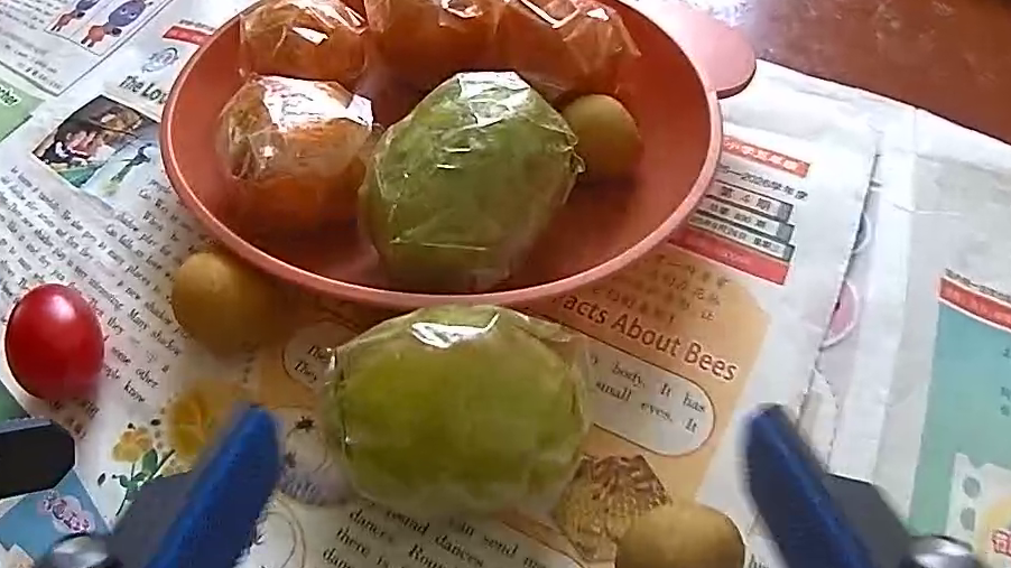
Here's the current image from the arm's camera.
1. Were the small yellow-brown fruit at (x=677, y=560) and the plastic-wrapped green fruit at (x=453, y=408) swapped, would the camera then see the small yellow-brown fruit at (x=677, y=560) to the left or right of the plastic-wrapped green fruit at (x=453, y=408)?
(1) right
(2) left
2
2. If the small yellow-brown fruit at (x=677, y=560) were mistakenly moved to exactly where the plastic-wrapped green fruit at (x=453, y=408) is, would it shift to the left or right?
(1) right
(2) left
2
